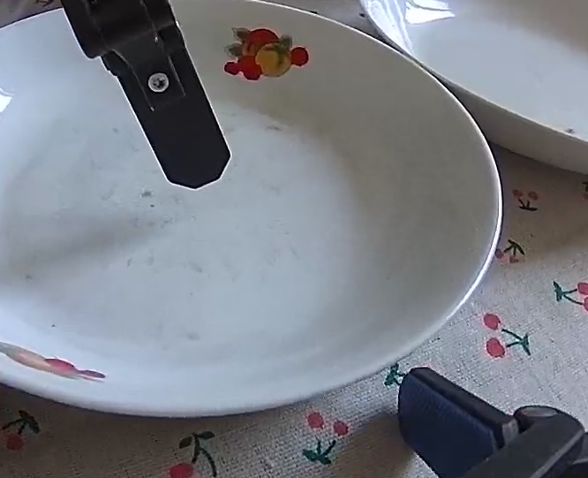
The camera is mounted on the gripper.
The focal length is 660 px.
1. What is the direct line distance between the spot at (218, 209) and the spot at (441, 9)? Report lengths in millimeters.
189 mm
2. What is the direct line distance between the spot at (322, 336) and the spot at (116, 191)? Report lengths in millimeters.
82 mm
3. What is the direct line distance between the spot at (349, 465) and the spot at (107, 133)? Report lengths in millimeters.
134 mm
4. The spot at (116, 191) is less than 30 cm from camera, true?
yep
